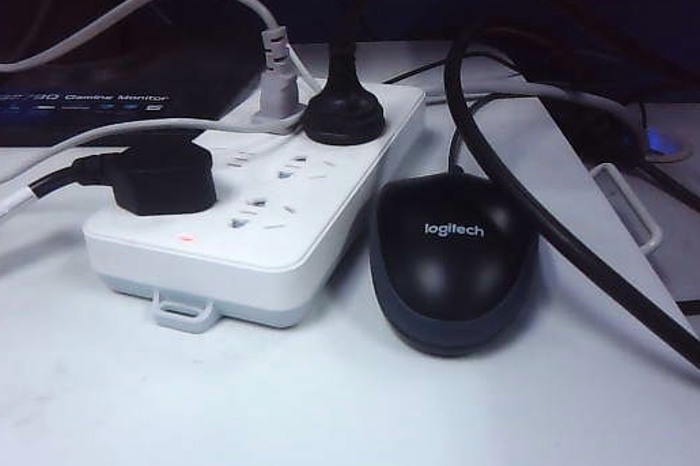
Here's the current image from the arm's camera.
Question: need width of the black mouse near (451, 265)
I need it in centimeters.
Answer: Roughly 5.5 centimeters

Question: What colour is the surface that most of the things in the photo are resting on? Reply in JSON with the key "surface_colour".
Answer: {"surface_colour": "white"}

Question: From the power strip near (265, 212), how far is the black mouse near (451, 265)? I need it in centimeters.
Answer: Roughly 7.4 centimeters

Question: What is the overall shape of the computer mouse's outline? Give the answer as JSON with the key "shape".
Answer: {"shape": "oval"}

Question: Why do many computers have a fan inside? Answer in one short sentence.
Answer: The fan moves air through the computer to keep its parts from getting too hot.

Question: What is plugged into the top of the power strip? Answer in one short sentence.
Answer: Black and light-coloured plugs with cables are plugged into the power strip.

